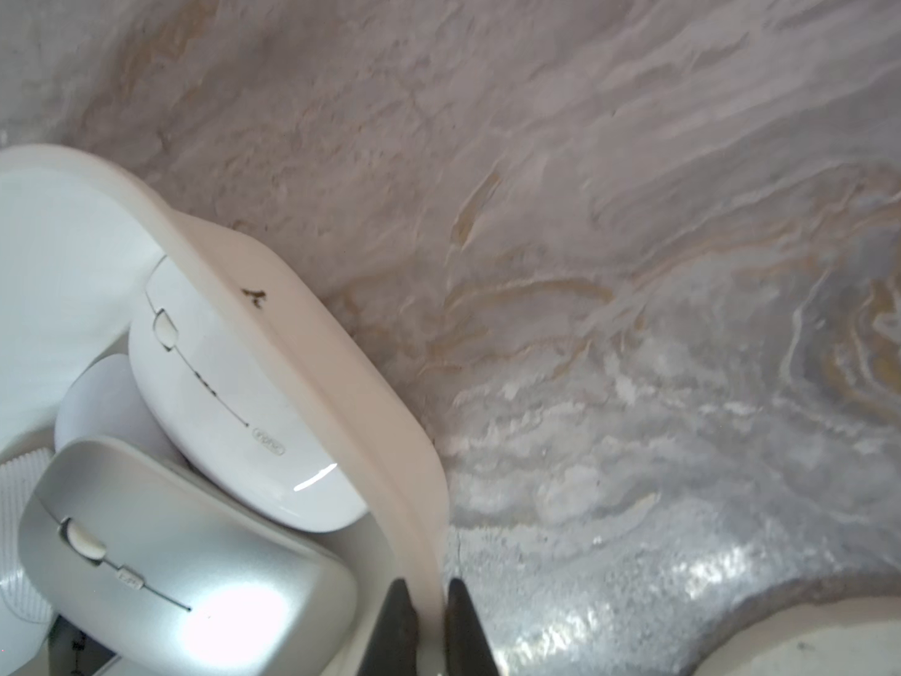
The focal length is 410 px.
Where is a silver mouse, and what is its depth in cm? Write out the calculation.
Location: (183, 563)
Opposite edges: (133, 661), (226, 499)
Apparent span = sqrt((226 - 133)**2 + (661 - 499)**2) = 187 px
Physical span ~ 5.4 cm
Distance from the camera = focal length * physical span / apparent span = 410 * 5.4 / 187 = 11.8 cm
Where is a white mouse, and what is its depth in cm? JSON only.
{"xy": [236, 409], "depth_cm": 12.4}
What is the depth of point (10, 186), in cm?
9.9
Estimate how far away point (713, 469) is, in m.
0.127
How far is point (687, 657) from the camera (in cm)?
13.8
